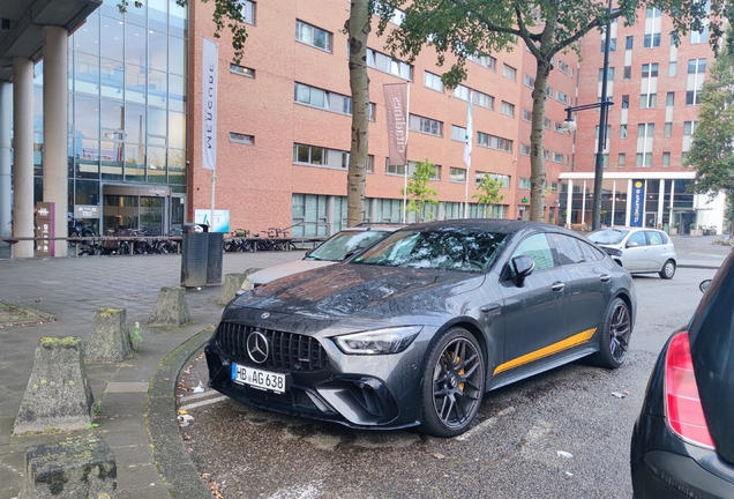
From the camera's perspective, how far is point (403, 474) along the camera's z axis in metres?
3.55

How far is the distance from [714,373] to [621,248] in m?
15.3

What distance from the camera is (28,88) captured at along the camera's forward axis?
811 inches

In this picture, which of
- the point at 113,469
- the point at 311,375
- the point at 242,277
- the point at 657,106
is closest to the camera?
the point at 113,469

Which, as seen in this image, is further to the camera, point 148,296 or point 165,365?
point 148,296

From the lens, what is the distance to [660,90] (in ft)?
200

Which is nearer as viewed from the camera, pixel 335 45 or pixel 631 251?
pixel 631 251

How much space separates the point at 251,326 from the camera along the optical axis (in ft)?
13.3

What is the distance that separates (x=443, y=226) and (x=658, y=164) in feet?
210

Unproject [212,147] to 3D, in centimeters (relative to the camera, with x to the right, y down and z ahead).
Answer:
(-507, -336, 1916)

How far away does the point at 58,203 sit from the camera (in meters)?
18.6

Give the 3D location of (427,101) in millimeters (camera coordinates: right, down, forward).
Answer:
(4223, -10336, 40562)

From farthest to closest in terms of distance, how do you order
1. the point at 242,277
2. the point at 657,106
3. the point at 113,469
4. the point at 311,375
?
the point at 657,106 > the point at 242,277 > the point at 311,375 > the point at 113,469

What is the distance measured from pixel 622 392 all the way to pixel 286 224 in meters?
26.9

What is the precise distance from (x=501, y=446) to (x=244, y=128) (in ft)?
86.9

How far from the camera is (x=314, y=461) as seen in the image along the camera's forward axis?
373cm

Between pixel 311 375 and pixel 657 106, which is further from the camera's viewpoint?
pixel 657 106

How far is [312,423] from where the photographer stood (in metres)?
4.40

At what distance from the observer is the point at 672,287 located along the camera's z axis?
14961 millimetres

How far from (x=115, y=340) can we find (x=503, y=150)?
4869cm

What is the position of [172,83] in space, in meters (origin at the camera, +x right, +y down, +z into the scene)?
(-8.86, -7.55, 26.52)

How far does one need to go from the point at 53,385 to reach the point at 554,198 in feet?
207

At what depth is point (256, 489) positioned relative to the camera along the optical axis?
11.0 ft
